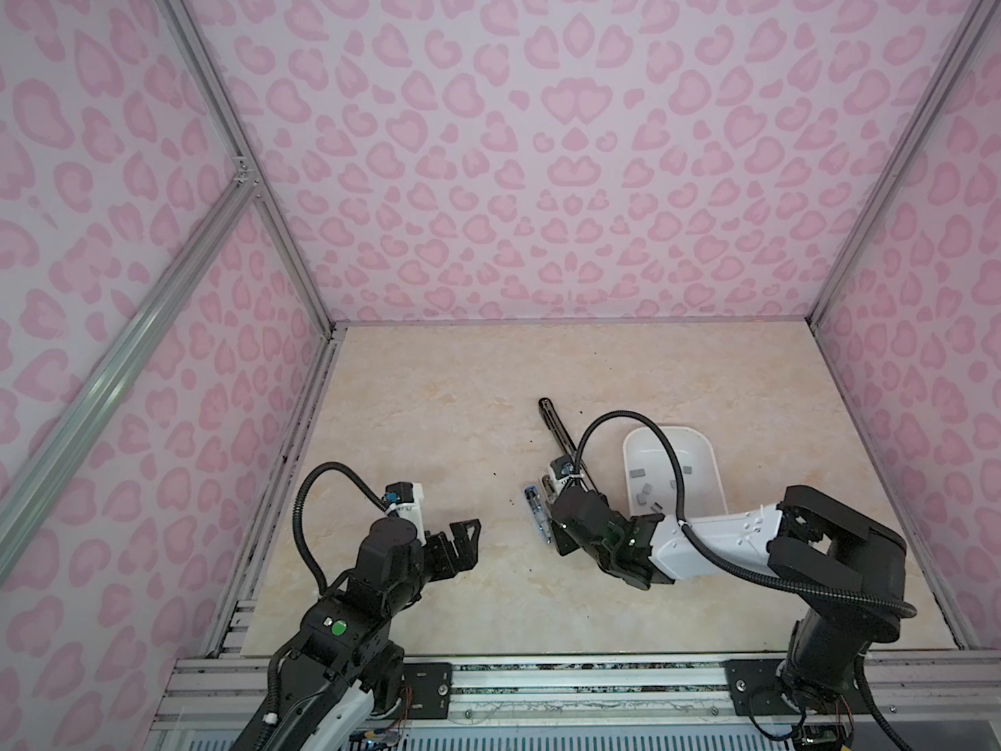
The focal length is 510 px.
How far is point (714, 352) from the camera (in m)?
1.18
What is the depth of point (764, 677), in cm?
75.5
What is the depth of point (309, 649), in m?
0.55
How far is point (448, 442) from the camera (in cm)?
103.3
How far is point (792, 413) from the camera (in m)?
1.06
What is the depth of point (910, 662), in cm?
77.8
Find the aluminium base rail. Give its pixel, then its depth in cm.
(927, 695), 74.4 cm
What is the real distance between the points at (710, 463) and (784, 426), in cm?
23.6
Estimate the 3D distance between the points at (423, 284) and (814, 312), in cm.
93.4
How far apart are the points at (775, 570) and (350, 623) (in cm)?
45.0
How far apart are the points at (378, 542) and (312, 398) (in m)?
0.63
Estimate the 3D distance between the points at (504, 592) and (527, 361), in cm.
50.2
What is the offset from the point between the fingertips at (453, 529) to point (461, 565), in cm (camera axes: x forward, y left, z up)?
-9.1, -2.8, -2.3
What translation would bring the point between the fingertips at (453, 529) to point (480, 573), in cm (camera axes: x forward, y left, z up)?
4.6, -3.8, -8.8
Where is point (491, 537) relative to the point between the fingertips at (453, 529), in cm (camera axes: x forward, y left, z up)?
8.9, -5.2, -4.3
